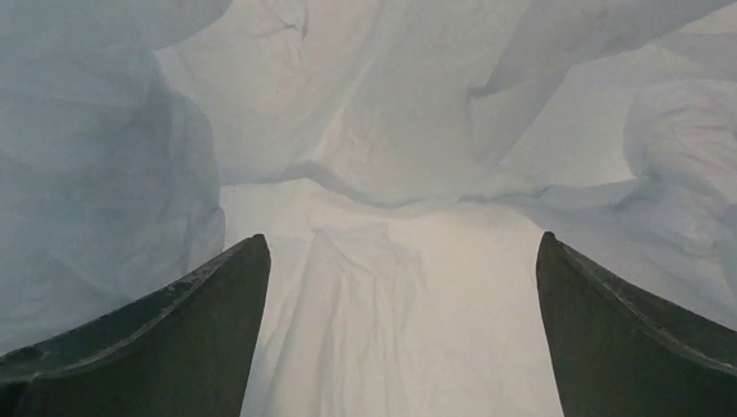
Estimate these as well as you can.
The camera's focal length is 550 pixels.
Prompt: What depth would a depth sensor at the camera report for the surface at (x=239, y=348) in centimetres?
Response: 12.6 cm

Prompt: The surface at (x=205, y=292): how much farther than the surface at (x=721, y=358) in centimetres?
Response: 3.6 cm

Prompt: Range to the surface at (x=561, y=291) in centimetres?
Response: 12.5 cm

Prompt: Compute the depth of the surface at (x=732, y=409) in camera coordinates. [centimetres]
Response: 5.9 cm

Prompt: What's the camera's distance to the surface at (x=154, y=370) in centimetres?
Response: 8.5 cm

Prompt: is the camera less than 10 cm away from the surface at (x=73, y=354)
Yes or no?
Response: yes

